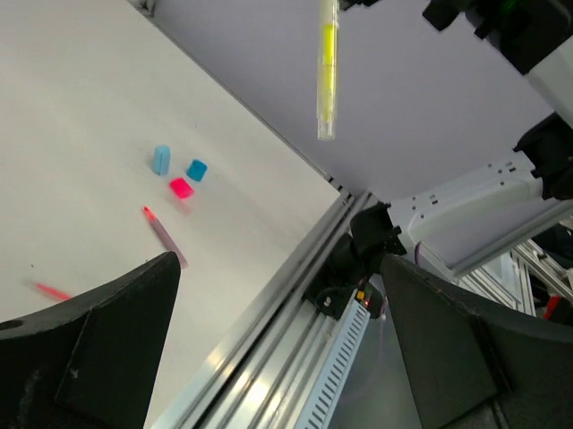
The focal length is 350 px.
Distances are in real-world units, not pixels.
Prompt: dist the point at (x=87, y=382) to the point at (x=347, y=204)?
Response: Somewhere around 76.2 cm.

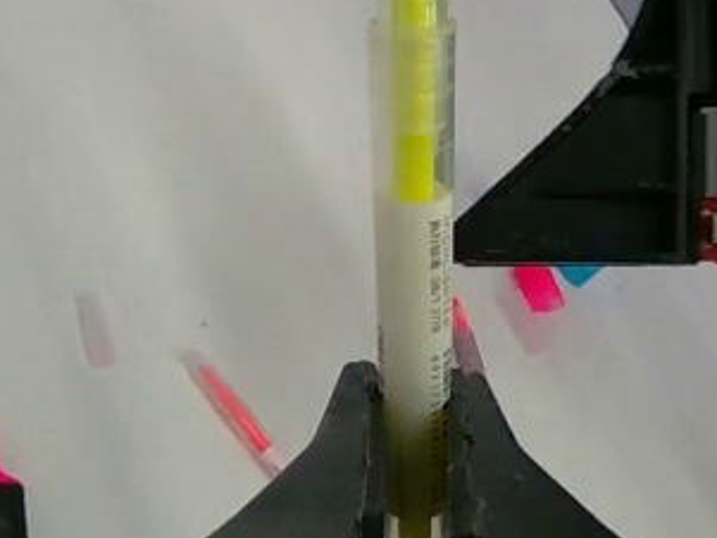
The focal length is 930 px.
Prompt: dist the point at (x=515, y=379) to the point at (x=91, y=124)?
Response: Somewhere around 26.0 cm.

